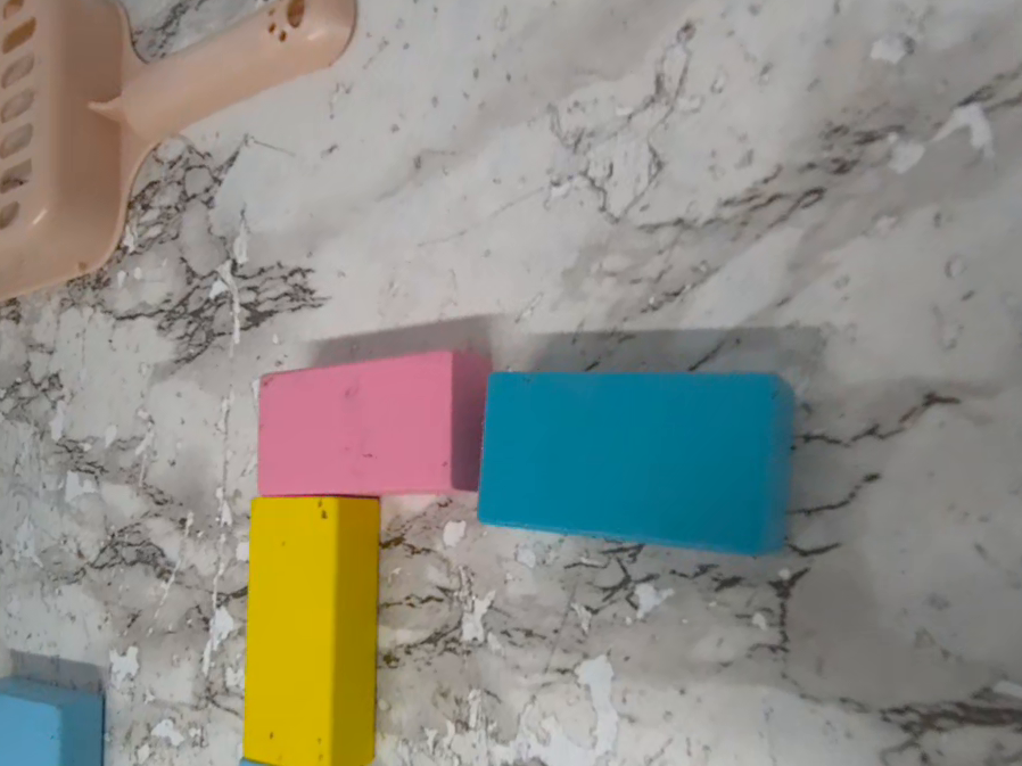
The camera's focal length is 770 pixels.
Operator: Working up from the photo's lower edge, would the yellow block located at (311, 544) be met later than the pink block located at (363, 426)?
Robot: No
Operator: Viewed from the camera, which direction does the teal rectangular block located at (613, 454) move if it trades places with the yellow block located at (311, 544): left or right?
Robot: Left
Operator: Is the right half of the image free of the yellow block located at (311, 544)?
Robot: Yes
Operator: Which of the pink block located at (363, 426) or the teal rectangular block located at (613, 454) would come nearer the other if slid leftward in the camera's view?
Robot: The teal rectangular block
